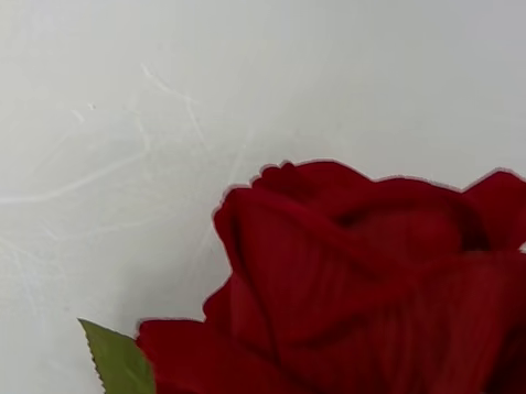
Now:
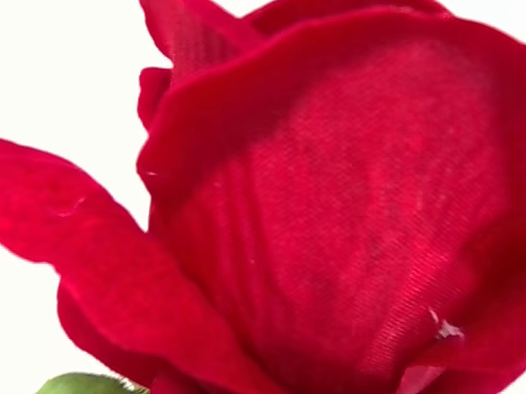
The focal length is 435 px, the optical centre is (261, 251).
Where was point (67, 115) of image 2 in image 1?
out of view
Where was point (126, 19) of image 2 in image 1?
out of view
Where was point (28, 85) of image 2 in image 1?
out of view
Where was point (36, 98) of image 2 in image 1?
out of view
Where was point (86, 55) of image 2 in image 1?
out of view
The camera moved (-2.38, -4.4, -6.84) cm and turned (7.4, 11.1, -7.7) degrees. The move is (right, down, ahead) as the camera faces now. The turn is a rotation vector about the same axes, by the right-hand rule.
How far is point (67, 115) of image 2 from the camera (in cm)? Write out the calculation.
In image 1: out of view, so can't triangulate
Depth by eye ≈ 20.5 cm
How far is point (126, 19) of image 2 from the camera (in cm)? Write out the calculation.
In image 1: out of view, so can't triangulate
Depth by eye ≈ 21.9 cm
